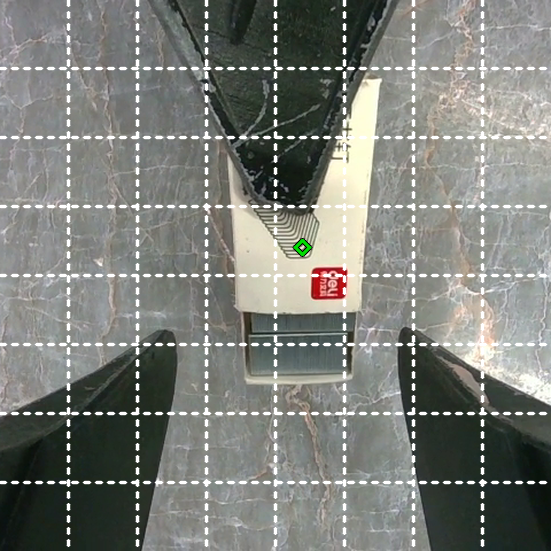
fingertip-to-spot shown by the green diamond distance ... 0.044 m
